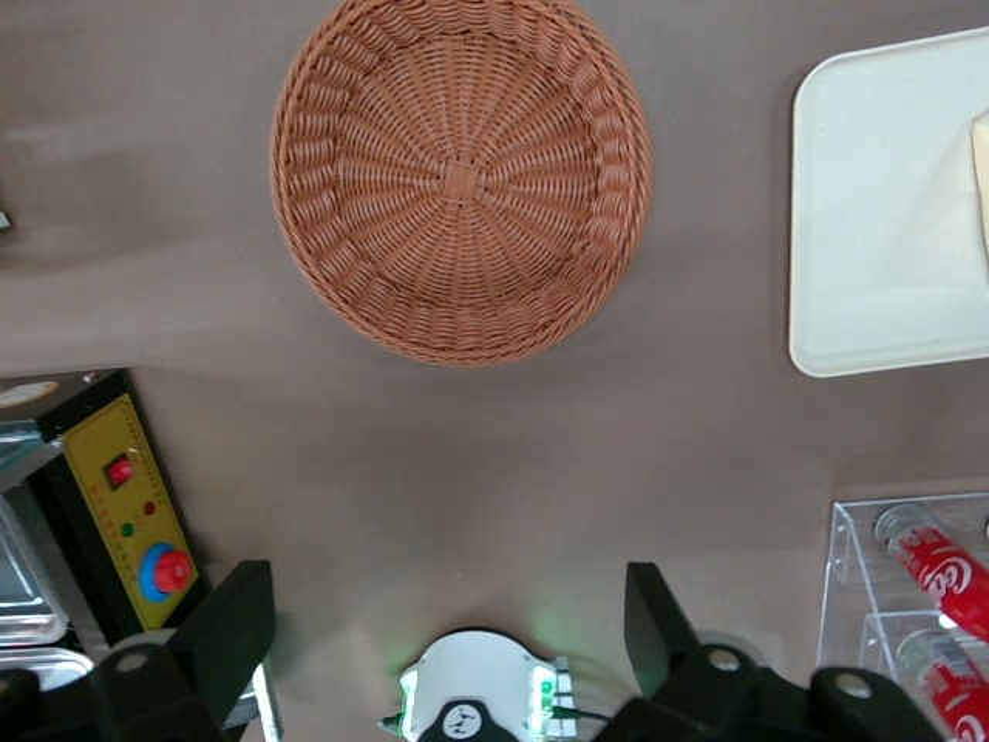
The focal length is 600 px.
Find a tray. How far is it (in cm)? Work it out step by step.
Pixel: (881, 203)
Opposite edges: (888, 45), (888, 368)
Size in pixels = 368 - 45 = 323 px
Physical size ≈ 26.6 cm
Depth = focal length × physical size / size in pixels = 600 × 26.6 / 323 = 49.4 cm
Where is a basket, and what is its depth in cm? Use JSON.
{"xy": [462, 173], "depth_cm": 49.4}
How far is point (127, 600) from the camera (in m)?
0.564
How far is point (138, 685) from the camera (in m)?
0.098
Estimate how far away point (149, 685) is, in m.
0.098
